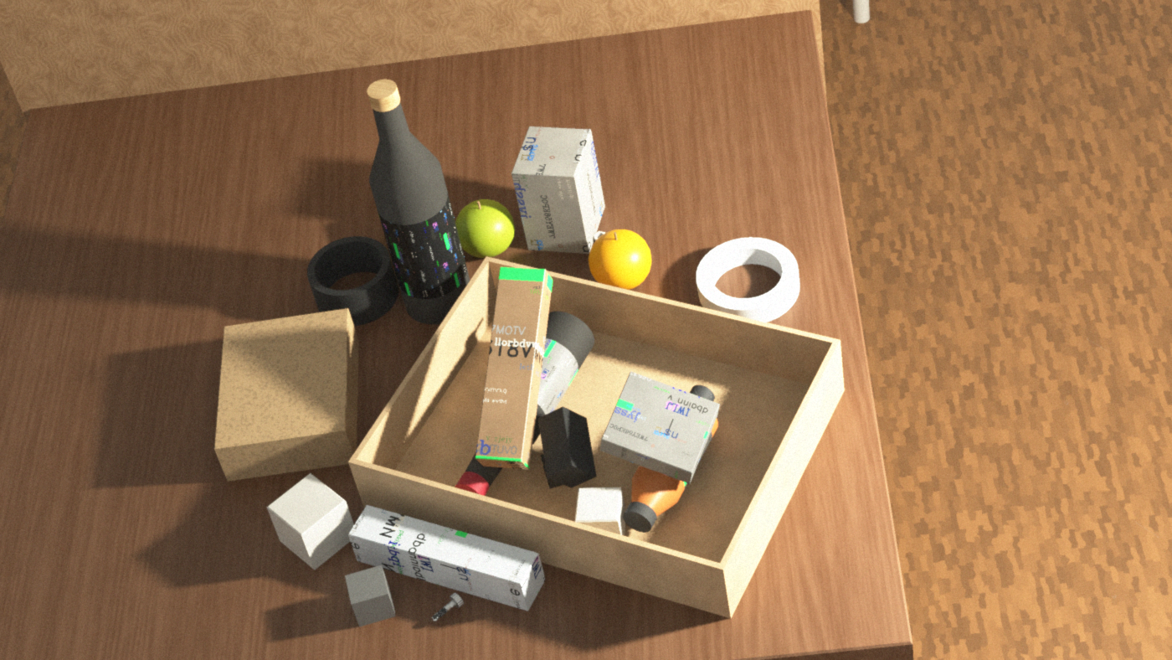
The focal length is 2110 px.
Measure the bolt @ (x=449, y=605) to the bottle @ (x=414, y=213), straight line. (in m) It's about 0.42 meters.
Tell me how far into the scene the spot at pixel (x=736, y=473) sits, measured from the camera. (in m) Roughly 2.08 meters from the viewpoint.
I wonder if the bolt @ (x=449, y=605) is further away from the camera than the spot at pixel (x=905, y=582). Nope
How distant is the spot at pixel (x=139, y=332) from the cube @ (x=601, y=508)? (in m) 0.63 meters
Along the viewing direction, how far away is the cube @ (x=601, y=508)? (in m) It's 2.02 meters away.
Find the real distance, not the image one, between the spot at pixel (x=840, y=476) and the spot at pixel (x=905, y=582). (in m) My estimate is 0.87 meters.
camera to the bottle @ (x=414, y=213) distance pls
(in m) Maybe 2.17 meters.
